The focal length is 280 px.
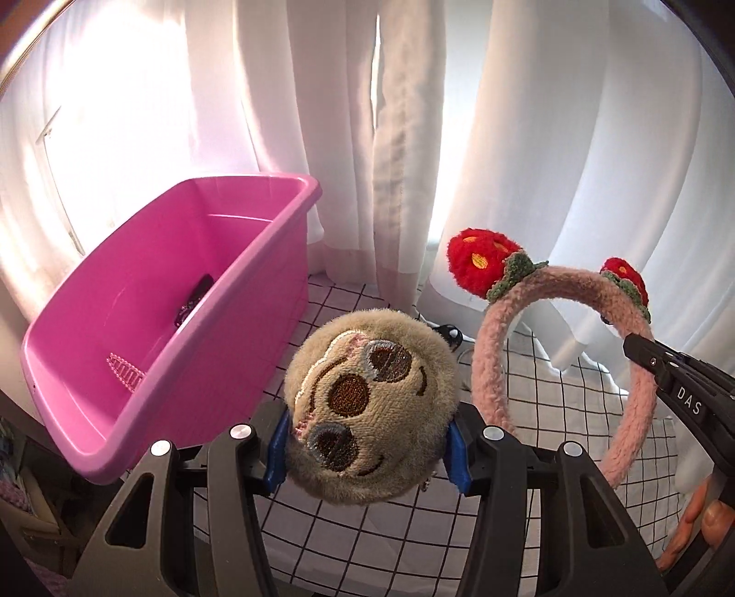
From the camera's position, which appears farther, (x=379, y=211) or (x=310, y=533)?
(x=379, y=211)

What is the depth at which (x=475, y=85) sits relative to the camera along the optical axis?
0.201 meters

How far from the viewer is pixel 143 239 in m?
0.286

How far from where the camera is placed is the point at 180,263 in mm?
362

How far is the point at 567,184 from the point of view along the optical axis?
0.205m

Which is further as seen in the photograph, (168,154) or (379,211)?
(168,154)

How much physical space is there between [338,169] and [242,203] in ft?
0.468

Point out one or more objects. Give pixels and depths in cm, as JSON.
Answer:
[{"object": "round beige plush face charm", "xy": [371, 409], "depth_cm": 8.2}, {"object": "pink plastic bin", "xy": [276, 294], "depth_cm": 28.2}]

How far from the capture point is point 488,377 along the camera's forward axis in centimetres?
15.1

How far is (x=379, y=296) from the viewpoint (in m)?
0.437

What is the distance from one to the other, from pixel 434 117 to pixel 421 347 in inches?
9.30

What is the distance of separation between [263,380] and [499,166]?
0.337 m

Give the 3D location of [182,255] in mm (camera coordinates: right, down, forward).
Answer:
(-286, -81, 363)

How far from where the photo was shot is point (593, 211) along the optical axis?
240mm

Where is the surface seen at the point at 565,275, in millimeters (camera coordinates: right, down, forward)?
(141, -23, 165)

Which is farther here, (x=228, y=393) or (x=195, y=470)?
(x=228, y=393)

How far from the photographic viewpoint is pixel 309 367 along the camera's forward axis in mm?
94

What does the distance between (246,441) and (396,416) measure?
0.046 metres
